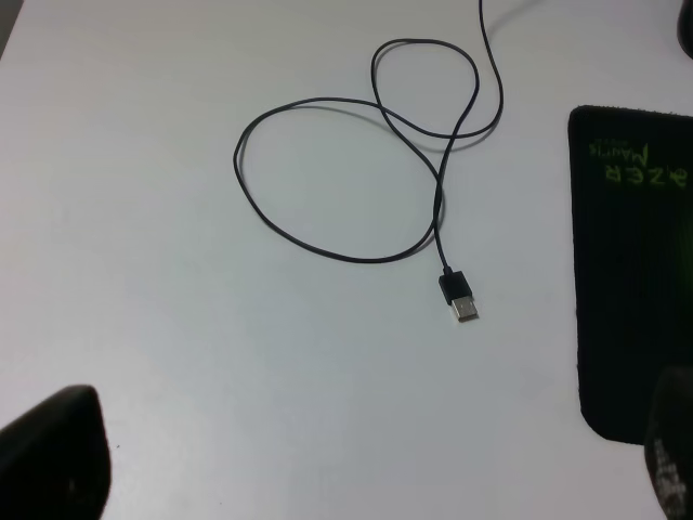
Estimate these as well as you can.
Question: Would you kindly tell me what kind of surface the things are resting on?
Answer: They are resting on a smooth, pale, whitish surface.

Question: How far is the surface at (610, 92) beyond the surface at (576, 458) as seen from the camera? Answer in millimetres.
Answer: Seen from the camera, the surface at (610, 92) lies further off than the surface at (576, 458) by about 153 mm.

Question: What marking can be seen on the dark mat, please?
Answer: Greenish printed lettering

Question: Find out if the surface at (356, 482) is farther than 200 mm from the camera
(Y/N)
Answer: Y.

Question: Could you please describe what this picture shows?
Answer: A thin black USB cable lies loosely looped on a pale surface, with a dark mat at the right and dark gripper parts at the lower corners.

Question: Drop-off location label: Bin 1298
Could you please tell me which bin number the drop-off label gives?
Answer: The label gives bin number 1298.

